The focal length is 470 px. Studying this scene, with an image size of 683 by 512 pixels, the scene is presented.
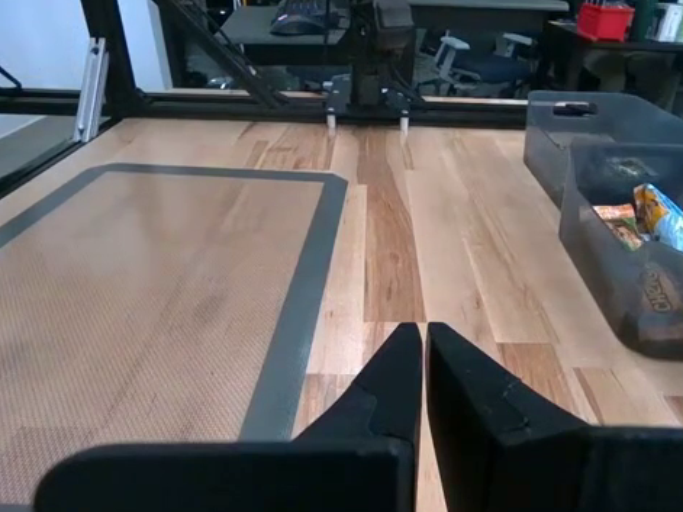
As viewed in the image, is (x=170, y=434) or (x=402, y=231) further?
(x=402, y=231)

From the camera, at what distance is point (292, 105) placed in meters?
0.74

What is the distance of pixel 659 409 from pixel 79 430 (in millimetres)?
320

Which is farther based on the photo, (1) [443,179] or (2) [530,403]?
(1) [443,179]

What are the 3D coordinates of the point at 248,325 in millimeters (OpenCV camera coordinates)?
(-62, 47, 326)

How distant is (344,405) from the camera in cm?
6.7

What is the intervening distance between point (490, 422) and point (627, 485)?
27 mm

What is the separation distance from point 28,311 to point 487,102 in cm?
69.0

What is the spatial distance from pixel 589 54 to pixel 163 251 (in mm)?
2648

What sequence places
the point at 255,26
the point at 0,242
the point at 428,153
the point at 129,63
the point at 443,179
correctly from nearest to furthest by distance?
the point at 0,242, the point at 443,179, the point at 428,153, the point at 129,63, the point at 255,26

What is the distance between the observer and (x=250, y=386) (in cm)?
27.8

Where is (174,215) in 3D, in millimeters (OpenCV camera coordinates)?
(-158, -39, 464)

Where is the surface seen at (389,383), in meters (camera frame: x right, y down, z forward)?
(0.008, 0.020, 0.073)

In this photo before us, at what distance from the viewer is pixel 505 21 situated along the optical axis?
1.06 meters

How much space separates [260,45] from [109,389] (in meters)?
0.94

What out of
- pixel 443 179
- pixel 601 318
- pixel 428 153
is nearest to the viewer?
pixel 601 318

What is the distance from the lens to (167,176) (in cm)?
54.7

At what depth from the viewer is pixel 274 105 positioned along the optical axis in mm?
737

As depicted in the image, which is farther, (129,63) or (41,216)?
(129,63)

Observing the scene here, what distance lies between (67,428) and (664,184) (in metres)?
0.50

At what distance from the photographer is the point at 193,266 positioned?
1.276 feet

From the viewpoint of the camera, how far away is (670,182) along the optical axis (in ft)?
1.36

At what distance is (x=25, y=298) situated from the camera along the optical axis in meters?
0.35
